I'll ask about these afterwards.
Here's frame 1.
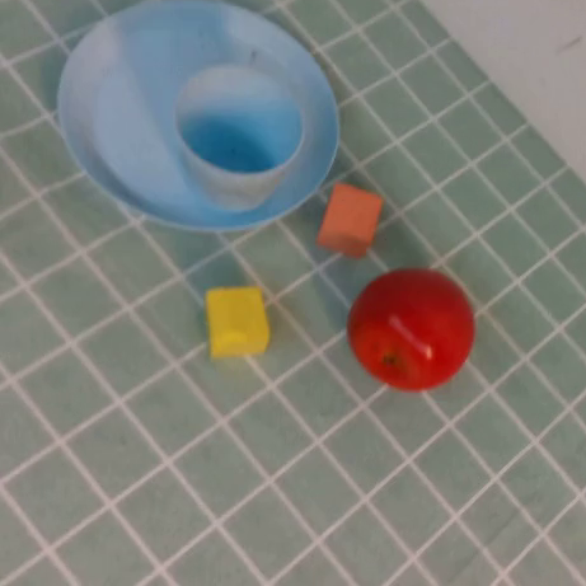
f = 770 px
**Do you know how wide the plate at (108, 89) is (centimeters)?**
19.3

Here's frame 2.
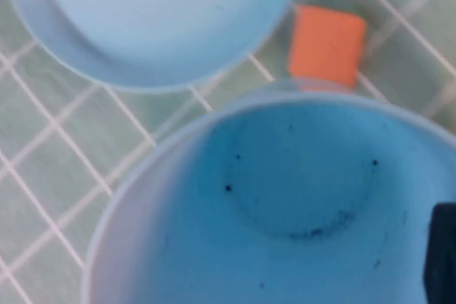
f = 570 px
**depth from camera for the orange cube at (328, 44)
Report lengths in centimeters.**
32.2

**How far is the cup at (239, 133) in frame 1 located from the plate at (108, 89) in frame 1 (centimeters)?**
9.4

